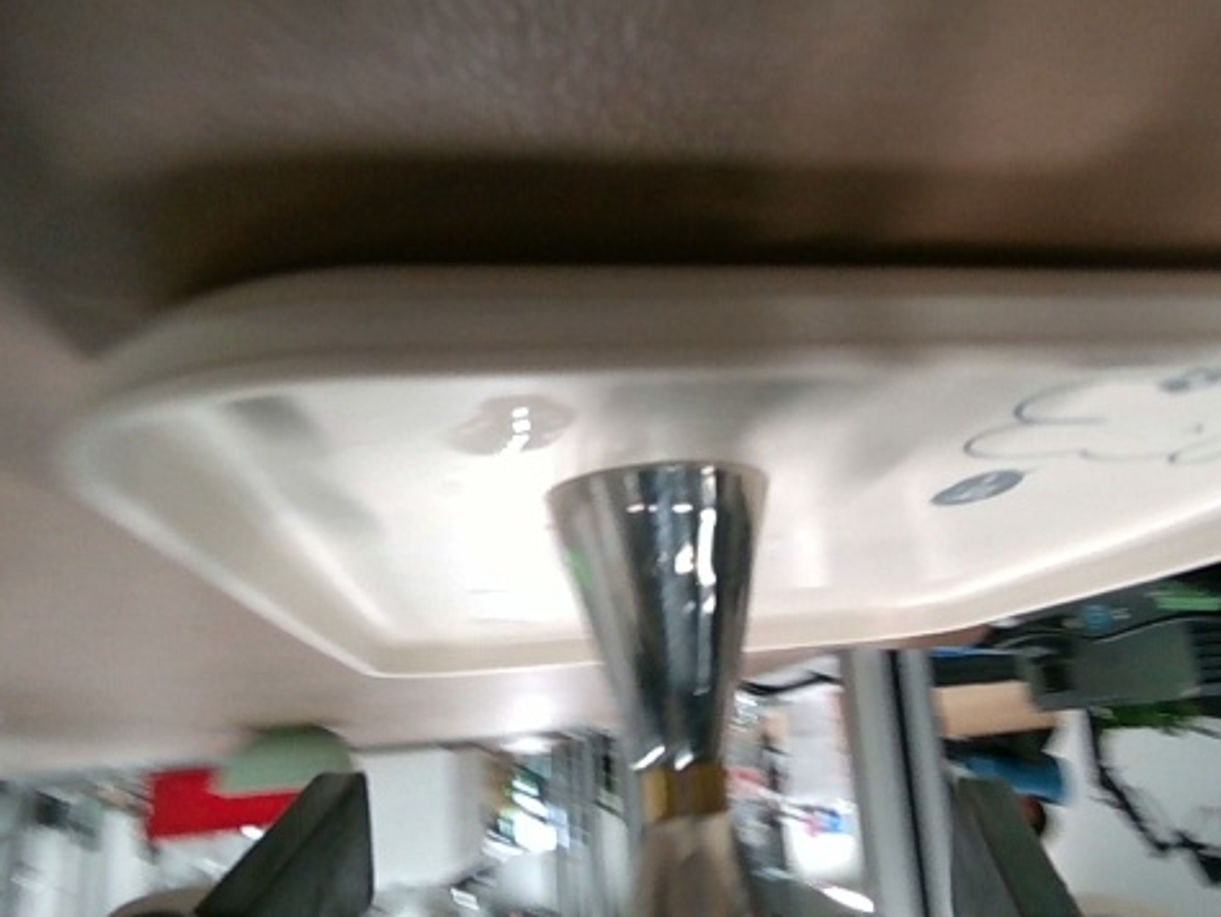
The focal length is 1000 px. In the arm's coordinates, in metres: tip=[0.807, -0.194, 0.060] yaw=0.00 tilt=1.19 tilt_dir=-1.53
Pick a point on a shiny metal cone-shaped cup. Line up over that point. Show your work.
Shiny metal cone-shaped cup: at (655, 537)
Going straight down, the gripper lands at: (661, 836)
Offset right in the picture ~ 0.006 m
Offset up in the picture ~ 0.018 m
Picture right, in the arm's axes = (cos(yaw), sin(yaw)) = (cos(0.00), sin(0.00)) = (1.000, 0.000)
Picture up, in the arm's axes = (-sin(yaw), cos(yaw)) = (0.000, 1.000)
Move = offset right * picture right + offset up * picture up = 0.006 * (1.000, 0.000) + 0.018 * (0.000, 1.000) = (0.006, 0.018) m
Goal = tip + move = (0.807, -0.194) + (0.006, 0.018) = (0.813, -0.176) m
Length of the move = sqrt(0.006**2 + 0.018**2) = 0.019 m
Lined up already (within 0.02 m)? 0.019 < 0.02, so yes
